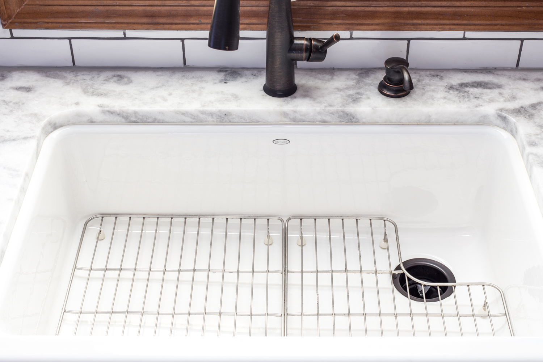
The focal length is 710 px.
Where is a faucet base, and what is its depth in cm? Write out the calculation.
Pixel: (280, 91)
Edge pixels: (264, 91), (295, 92)
Apparent span = √((295 - 264)² + (92 - 91)²) = 31 px
True span ≈ 5.5 cm
Distance = focal length × true span / apparent span = 710 × 5.5 / 31 = 126.0 cm
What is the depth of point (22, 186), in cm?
110.1
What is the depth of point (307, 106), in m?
1.236
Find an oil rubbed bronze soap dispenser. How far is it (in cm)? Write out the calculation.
Pixel: (396, 79)
Edge pixels: (394, 97), (397, 56)
Apparent span = √((397 - 394)² + (97 - 56)²) = 41 px
True span ≈ 7.1 cm
Distance = focal length × true span / apparent span = 710 × 7.1 / 41 = 123.0 cm
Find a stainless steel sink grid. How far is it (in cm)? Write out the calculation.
Pixel: (258, 280)
Edge pixels: (72, 270), (502, 296)
Apparent span = √((502 - 72)² + (296 - 270)²) = 431 px
True span ≈ 74.7 cm
Distance = focal length × true span / apparent span = 710 × 74.7 / 431 = 123.1 cm
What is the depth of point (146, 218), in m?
1.337
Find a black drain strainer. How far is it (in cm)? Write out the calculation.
Pixel: (424, 276)
Edge pixels: (392, 277), (455, 282)
Apparent span = √((455 - 392)² + (282 - 277)²) = 63 px
True span ≈ 11.2 cm
Distance = focal length × true span / apparent span = 710 × 11.2 / 63 = 126.2 cm
